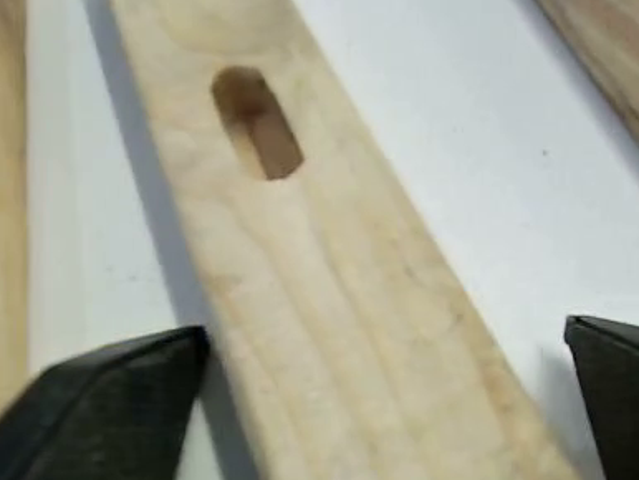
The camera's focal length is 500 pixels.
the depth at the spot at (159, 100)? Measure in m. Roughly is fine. Roughly 0.12m.
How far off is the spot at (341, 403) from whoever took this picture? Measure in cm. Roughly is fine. Roughly 7cm.
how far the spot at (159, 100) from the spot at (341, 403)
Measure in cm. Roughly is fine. Roughly 8cm.
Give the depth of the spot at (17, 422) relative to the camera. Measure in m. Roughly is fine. Roughly 0.06m.
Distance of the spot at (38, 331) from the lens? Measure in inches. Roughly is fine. Roughly 4in.
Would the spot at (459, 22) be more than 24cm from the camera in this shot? No.
